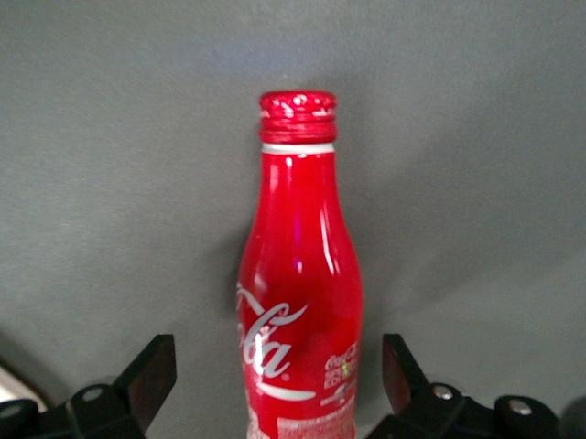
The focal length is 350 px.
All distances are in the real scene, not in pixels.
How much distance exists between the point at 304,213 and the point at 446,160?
0.074 meters

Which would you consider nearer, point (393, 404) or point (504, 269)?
point (393, 404)

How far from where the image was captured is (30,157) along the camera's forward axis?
5.79 inches

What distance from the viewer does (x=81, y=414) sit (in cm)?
8.7

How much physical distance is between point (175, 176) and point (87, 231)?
0.157 feet

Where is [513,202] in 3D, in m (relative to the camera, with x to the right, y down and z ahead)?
(0.102, -0.008, 0.166)

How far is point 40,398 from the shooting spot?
17.9cm

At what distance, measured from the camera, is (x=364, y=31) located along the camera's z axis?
142 millimetres

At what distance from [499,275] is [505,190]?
1.71 inches

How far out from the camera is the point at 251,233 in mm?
148

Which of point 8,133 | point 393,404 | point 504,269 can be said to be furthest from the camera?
point 504,269

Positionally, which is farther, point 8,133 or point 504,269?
point 504,269

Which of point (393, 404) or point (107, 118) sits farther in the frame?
point (107, 118)

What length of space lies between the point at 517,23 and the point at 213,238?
0.159 meters

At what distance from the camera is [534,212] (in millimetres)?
168

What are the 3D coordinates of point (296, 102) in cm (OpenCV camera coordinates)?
(0.0, -4.3, 12.8)

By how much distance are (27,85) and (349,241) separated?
0.474ft

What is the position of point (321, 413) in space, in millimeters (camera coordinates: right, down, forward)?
(10, 75, 136)

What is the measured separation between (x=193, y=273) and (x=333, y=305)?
70 millimetres

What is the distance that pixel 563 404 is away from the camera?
7.89 inches

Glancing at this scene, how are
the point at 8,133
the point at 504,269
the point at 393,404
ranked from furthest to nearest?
the point at 504,269 → the point at 8,133 → the point at 393,404

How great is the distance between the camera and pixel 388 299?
0.175m

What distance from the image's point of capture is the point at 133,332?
171 mm
